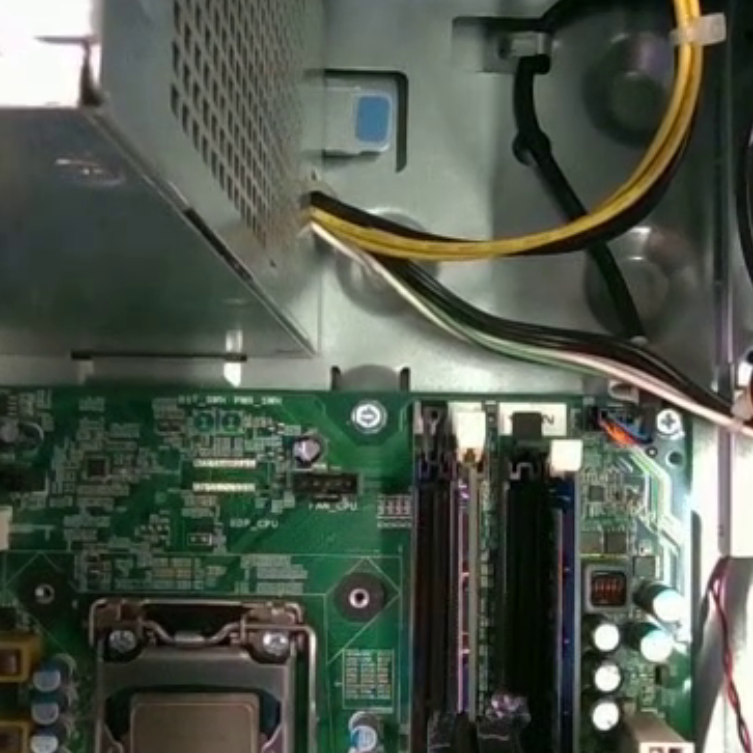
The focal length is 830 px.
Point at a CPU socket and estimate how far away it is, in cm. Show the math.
Pixel: (206, 683)
Edge pixels: (96, 739), (311, 735)
Size in the image = √((311 - 96)² + (739 - 735)²) = 215 px
Physical size ≈ 5.0 cm
Depth = focal length · physical size / size in the image = 830 · 5.0 / 215 = 19.3 cm
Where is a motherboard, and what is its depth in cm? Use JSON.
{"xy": [81, 627], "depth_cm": 19.5}
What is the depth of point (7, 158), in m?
0.068
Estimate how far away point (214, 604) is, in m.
0.195
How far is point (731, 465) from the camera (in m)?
0.207
